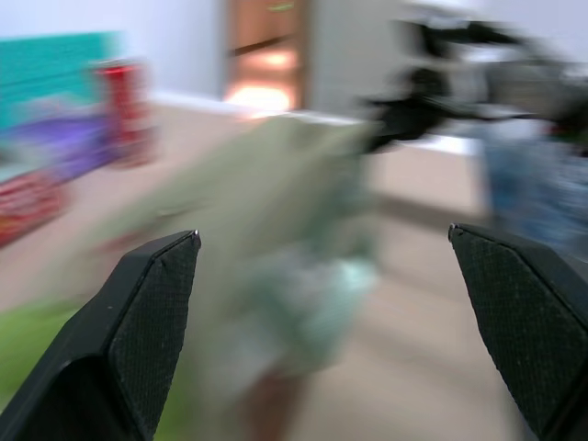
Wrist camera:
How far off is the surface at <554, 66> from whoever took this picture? Depth: 32 cm.
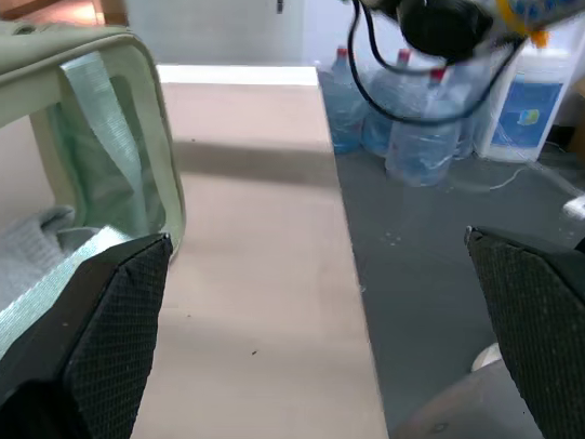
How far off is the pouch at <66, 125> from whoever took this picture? Depth: 23 cm.
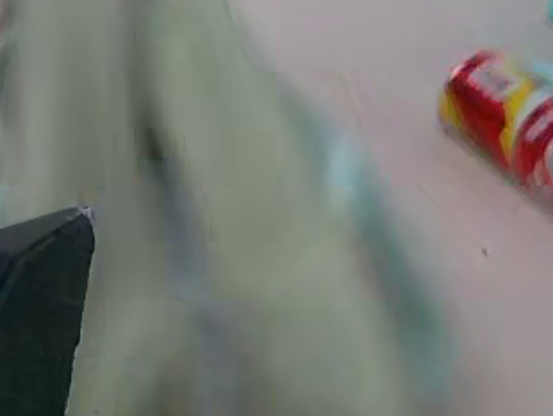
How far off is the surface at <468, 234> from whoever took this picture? Depth: 40 cm.
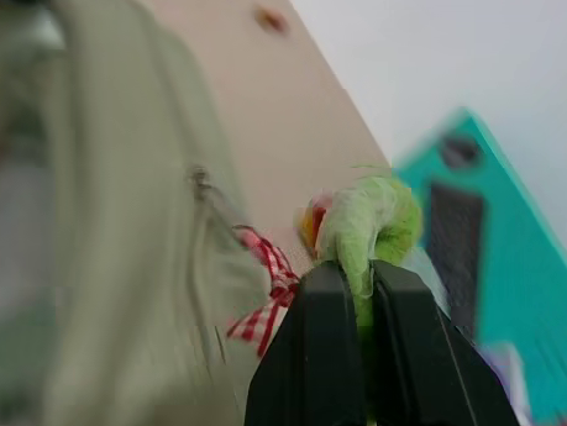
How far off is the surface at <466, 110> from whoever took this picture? Depth: 66 cm.
